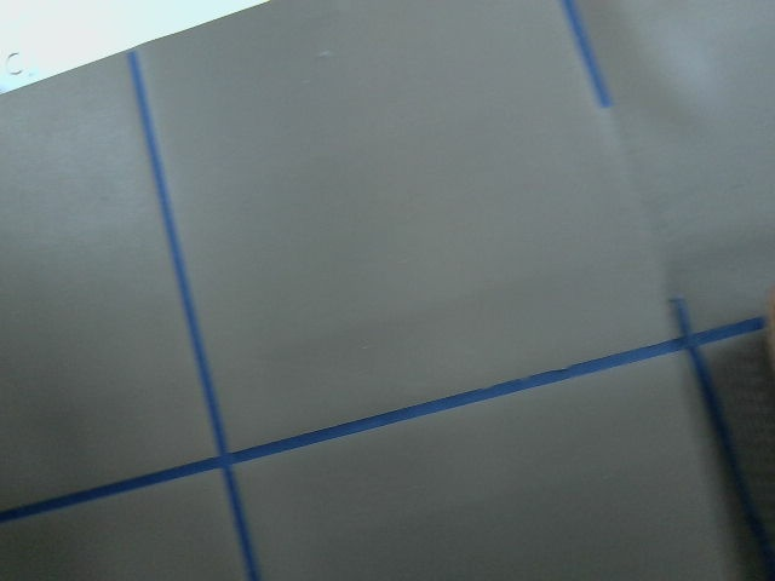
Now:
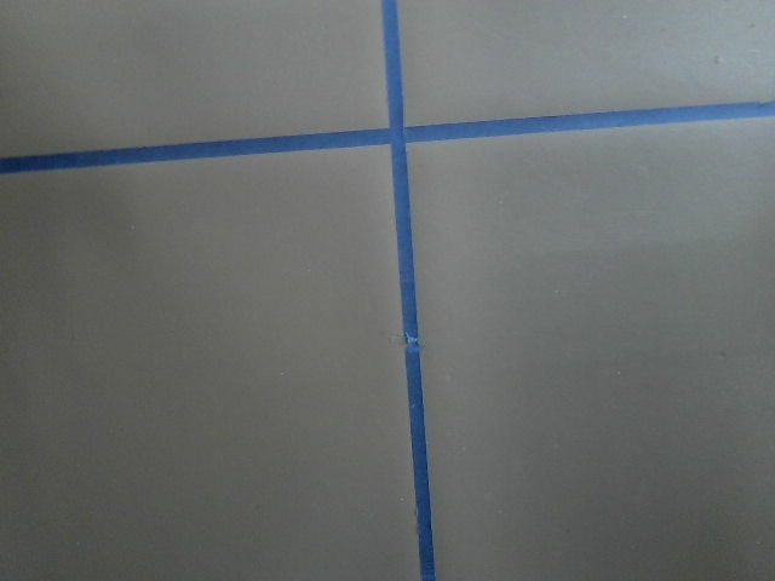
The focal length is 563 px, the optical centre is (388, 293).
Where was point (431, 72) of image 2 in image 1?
[241, 411]
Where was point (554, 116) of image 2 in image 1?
[332, 427]
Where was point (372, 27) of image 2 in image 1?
[196, 387]
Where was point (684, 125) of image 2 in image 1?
[431, 415]
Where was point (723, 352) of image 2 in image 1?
out of view
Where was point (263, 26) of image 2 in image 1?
[126, 400]
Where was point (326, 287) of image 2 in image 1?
out of view
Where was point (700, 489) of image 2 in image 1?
out of view
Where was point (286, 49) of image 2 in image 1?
[143, 413]
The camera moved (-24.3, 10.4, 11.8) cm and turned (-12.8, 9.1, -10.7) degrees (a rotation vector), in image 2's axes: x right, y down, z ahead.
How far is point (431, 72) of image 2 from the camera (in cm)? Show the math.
In image 1: (241, 411)
Lens distortion: small
With the camera's turn undone = (241, 411) rotated by (12.8, -9.1, 10.7) degrees = (135, 248)
Shift in x = 135 - 431 = -296 px
Pixels from centre = 135 - 388 = -253 px
Depth = (focal length * move right - pixels from centre * move ahead) / shift = (563 * (-24.3) - (-253) * 11.8) / (-296) = (-13680.9 - (-2985.4)) / (-296) = -10695.5 / (-296) = 36.1 cm
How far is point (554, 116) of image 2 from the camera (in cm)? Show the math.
In image 1: (332, 427)
Lens distortion: small
With the camera's turn undone = (332, 427) rotated by (12.8, -9.1, 10.7) degrees = (230, 280)
Shift in x = 230 - 554 = -324 px
Pixels from centre = 230 - 388 = -158 px
Depth = (focal length * move right - pixels from centre * move ahead) / shift = (563 * (-24.3) - (-158) * 11.8) / (-324) = (-13680.9 - (-1864.4)) / (-324) = -11816.5 / (-324) = 36.5 cm
